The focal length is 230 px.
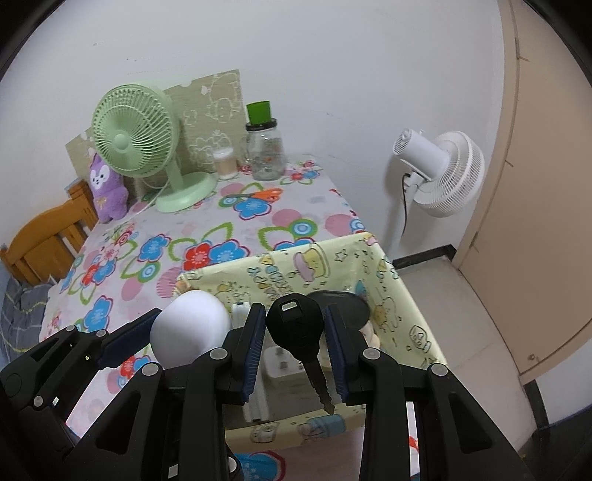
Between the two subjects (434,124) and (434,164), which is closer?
(434,164)

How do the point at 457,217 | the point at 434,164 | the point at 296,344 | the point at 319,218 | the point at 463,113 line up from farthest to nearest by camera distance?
the point at 457,217 → the point at 463,113 → the point at 434,164 → the point at 319,218 → the point at 296,344

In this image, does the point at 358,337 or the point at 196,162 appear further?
the point at 196,162

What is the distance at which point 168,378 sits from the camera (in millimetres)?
66

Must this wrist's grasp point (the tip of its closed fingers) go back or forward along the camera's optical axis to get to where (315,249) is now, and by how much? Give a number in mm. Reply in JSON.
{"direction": "forward", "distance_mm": 82}

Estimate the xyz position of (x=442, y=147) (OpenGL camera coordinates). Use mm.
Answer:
(438, 312, -514)

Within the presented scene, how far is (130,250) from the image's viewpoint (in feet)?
1.30

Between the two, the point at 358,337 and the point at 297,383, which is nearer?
the point at 358,337

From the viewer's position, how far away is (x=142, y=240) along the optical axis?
0.41 m

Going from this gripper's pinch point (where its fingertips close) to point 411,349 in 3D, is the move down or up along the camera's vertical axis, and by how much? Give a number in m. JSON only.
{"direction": "down", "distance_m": 0.040}

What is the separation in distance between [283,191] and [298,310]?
39.3 cm

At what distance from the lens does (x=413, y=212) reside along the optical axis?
905 millimetres

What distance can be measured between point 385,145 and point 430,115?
222 mm

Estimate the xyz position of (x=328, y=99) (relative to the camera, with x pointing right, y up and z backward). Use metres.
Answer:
(0.094, 0.429, -0.526)

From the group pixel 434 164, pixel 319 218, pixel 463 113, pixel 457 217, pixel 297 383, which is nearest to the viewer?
pixel 297 383

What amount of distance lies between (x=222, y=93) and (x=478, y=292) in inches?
57.98

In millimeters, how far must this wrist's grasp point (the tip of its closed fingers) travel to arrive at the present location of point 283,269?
88

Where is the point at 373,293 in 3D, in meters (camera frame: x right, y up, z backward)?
(0.077, -0.039, -0.212)

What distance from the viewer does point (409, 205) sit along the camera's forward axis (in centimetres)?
64.0

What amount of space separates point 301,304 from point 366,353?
0.172ft

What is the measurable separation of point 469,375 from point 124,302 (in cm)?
127.9

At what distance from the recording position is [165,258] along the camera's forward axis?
1.199 feet

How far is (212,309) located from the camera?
0.389ft

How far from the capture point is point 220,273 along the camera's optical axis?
0.20 meters

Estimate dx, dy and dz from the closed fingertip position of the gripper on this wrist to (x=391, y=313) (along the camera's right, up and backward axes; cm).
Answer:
(8.3, -1.5, -5.1)

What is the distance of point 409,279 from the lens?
114.3 centimetres

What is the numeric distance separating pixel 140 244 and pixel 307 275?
1.269 feet
